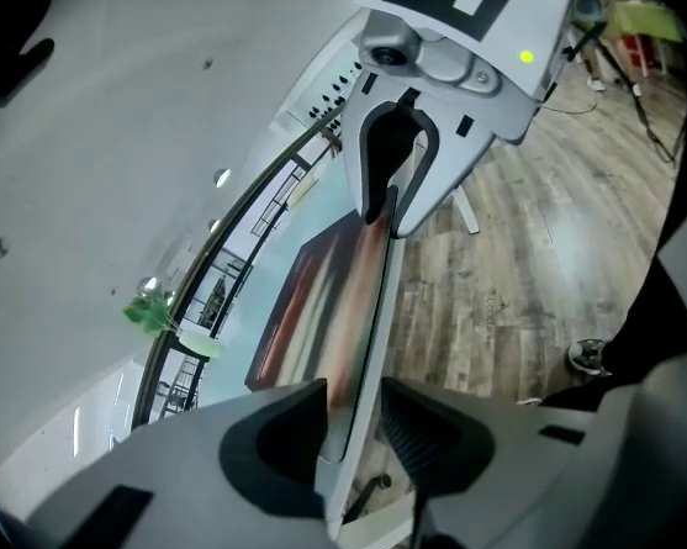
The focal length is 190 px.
> Tell me the distance from the camera to the point at x=345, y=399. Spell it out.
one hundred three millimetres
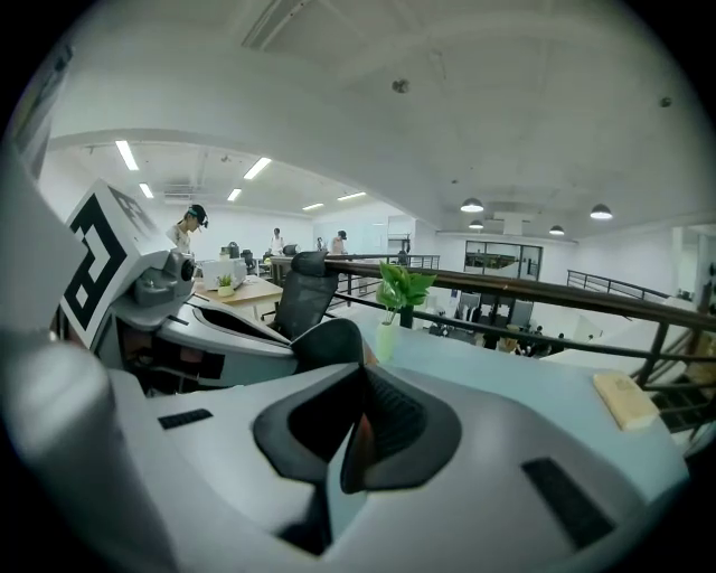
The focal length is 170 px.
> Tell me the distance from the camera to the point at x=420, y=208. Spell it out.
four thousand two hundred twenty-four millimetres
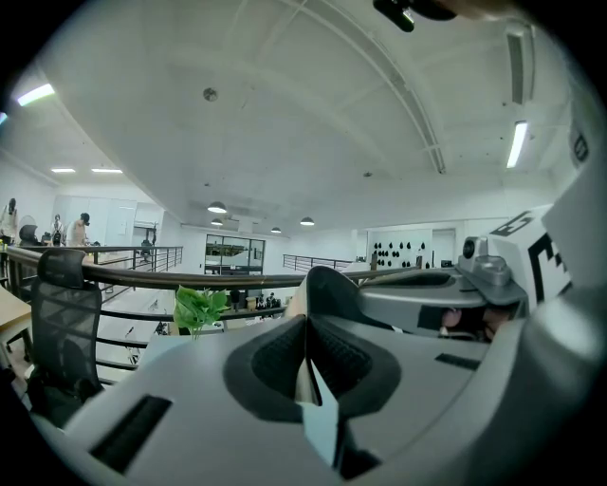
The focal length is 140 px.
> Tell me the distance from the camera to the point at x=410, y=327. Spell it out.
eighty-four millimetres
